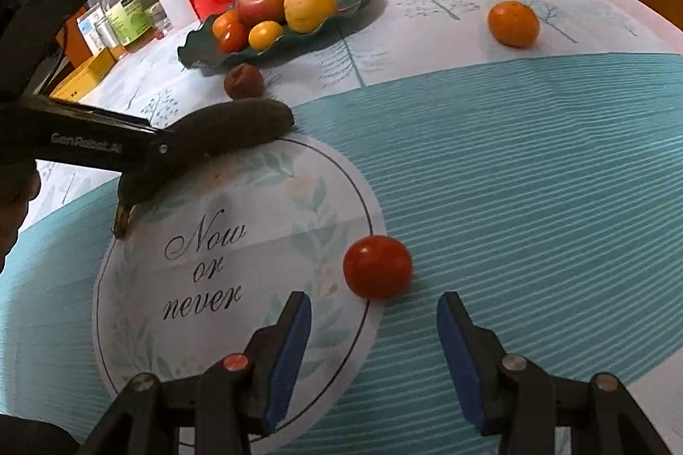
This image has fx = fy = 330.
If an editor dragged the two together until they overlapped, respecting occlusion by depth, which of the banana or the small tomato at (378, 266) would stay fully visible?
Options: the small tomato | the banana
the small tomato
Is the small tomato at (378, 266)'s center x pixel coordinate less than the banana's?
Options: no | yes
no
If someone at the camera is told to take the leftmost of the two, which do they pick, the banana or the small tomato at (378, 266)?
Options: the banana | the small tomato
the banana
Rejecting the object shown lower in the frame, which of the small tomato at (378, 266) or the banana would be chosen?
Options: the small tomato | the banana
the banana
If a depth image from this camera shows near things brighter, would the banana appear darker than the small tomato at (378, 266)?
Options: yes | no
yes
